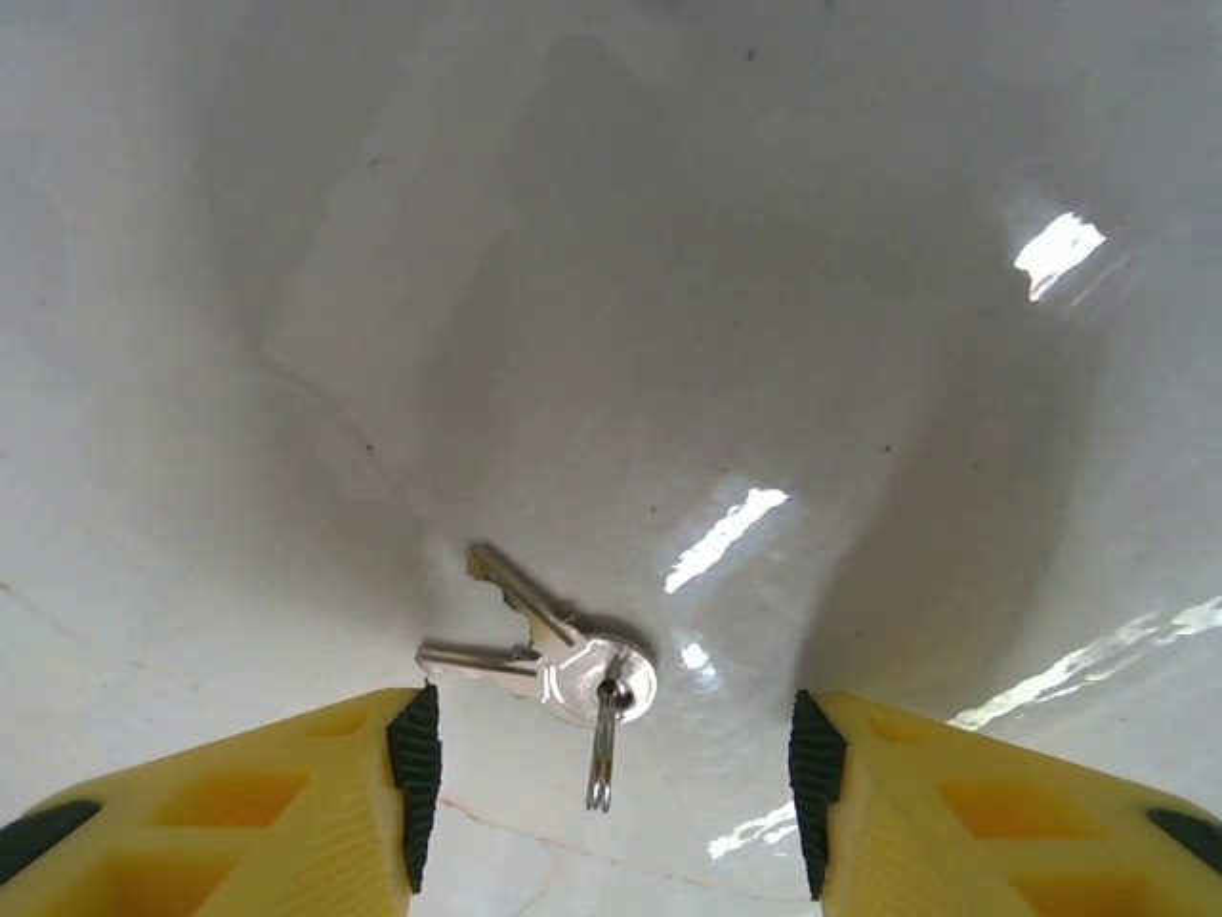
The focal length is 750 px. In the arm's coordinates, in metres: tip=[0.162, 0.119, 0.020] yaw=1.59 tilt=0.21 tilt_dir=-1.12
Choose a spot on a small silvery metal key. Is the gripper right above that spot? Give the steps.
Small silvery metal key: pixel (547, 661)
Where the gripper would land: (625, 696)
Error right in the image ≈ -0.011 m
Error up in the image ≈ 0.003 m
Image right, in the arm's axes = (cos(yaw), sin(yaw)) = (cos(1.59), sin(1.59)) = (-0.019, 1.000)
Image up, in the arm's axes = (-sin(yaw), cos(yaw)) = (-1.000, -0.019)
Move = error right × image right + error up × image up = -0.011 × (-0.019, 1.000) + 0.003 × (-1.000, -0.019) = (-0.003, -0.011) m
Target = tip + move = (0.162, 0.119) + (-0.003, -0.011) = (0.159, 0.108) m
Distance to move = √((-0.003)² + (-0.011)²) = 0.011 m
Lined up (within 0.02 m)? 0.011 < 0.02, so yes
